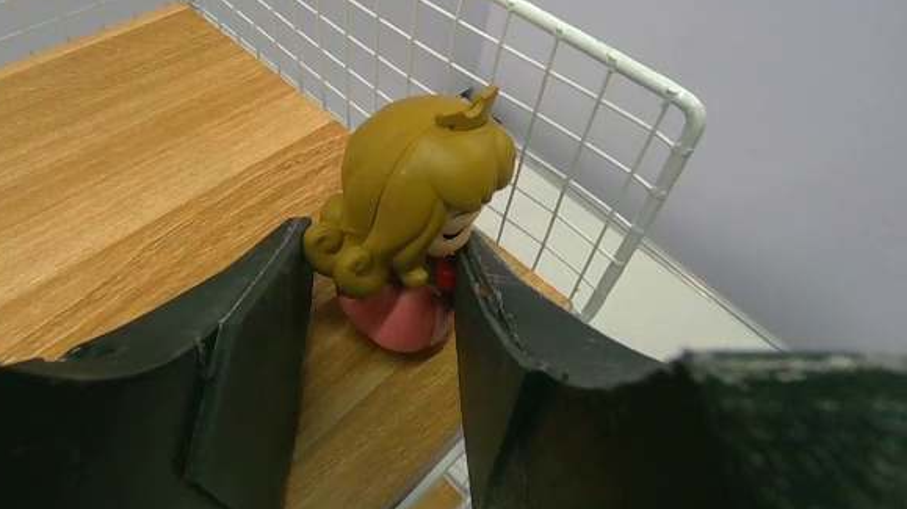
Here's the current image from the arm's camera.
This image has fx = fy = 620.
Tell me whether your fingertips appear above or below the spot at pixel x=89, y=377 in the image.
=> above
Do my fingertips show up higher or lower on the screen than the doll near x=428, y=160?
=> lower
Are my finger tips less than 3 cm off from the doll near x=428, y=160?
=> no
